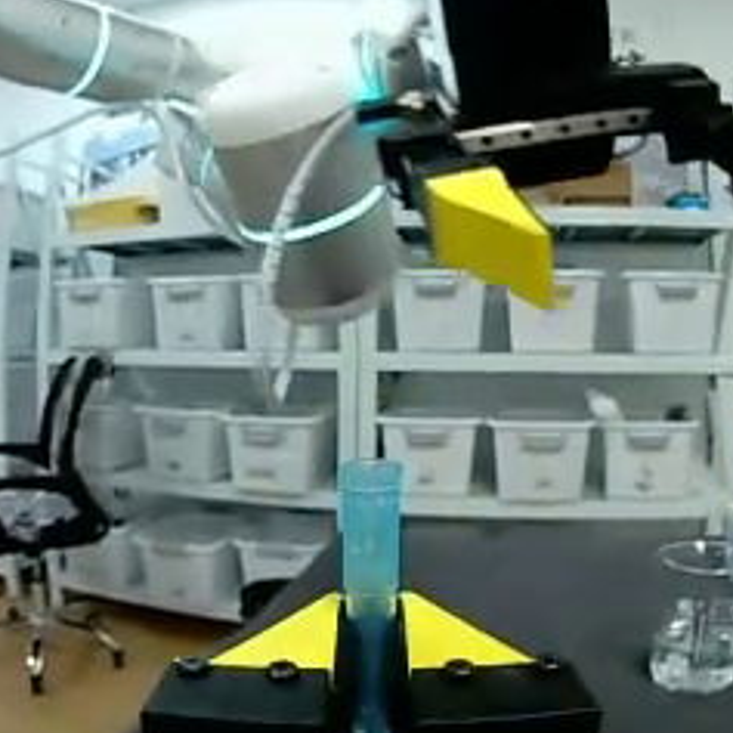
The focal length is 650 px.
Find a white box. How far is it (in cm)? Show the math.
Position in the image: (564, 329)
Opposite edges: (508, 310), (598, 310)
Apparent span = 598 - 508 = 90 px
Actual span ≈ 25.6 cm
Depth = focal length * actual span / apparent span = 650 * 25.6 / 90 = 184.9 cm
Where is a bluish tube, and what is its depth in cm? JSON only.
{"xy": [366, 521], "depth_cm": 11.1}
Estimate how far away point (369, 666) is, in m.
0.112
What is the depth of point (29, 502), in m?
1.696
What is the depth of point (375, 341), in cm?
188.9
